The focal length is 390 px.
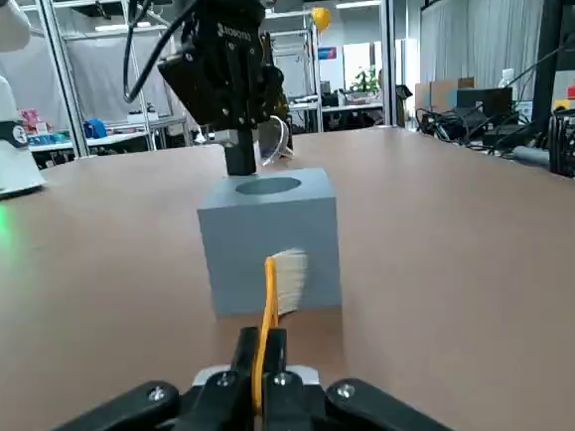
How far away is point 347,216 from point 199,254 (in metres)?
0.18

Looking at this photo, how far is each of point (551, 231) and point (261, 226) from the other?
287 mm

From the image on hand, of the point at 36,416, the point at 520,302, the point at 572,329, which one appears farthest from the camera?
the point at 520,302

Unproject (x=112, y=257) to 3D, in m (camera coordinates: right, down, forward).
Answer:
(-0.184, 0.044, 0.403)

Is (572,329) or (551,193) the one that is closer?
(572,329)

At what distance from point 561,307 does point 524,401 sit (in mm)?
98

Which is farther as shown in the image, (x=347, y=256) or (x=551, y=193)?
(x=551, y=193)

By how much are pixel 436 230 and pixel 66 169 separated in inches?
44.73

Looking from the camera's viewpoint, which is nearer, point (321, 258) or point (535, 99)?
point (321, 258)

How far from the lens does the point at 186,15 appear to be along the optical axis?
27.6cm

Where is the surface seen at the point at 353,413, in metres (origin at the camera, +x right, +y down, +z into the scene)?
(0.017, 0.050, 0.097)

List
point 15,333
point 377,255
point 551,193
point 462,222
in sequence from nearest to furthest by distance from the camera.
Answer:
point 15,333 → point 377,255 → point 462,222 → point 551,193

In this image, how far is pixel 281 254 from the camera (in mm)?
252

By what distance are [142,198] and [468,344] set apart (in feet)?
1.93

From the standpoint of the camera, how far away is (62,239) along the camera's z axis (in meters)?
0.48

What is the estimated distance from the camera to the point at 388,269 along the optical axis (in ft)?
1.04

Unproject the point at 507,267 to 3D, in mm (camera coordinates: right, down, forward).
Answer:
(174, 41, 301)

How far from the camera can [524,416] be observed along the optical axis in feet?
0.55

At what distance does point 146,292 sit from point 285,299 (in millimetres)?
130

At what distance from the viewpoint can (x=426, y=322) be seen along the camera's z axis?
0.24 meters

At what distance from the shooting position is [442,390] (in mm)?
187

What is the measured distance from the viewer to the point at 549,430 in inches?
6.35

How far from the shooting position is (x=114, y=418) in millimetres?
93
